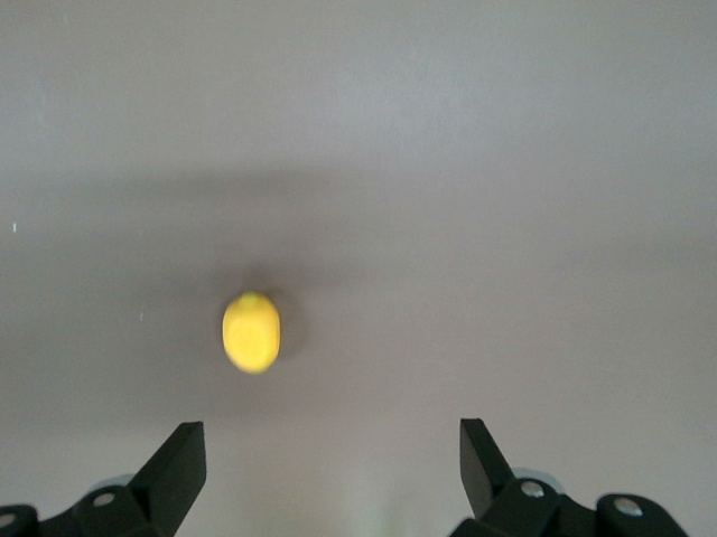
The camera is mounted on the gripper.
Is it the case that point column 238, row 153 lies farther from the camera than point column 669, row 407? Return a boolean.
false
Please tell me the depth of point column 438, row 468 as seen from the camera. I need it in inches. Tell me briefly.
About 23.0 in from the camera.
Relative to the camera, is point column 590, row 28 nearer than point column 627, row 293? Return a boolean.
true
Looking at this photo, what's the depth of point column 617, row 460 in inches? Tell me briefly.
23.5 in or so.
I need to know: is point column 648, row 336 over 41 in from the camera? Return a boolean.
false
how far point column 438, row 468 from point column 590, row 28
I need it in inches. Tell me briefly.
roughly 21.6 in
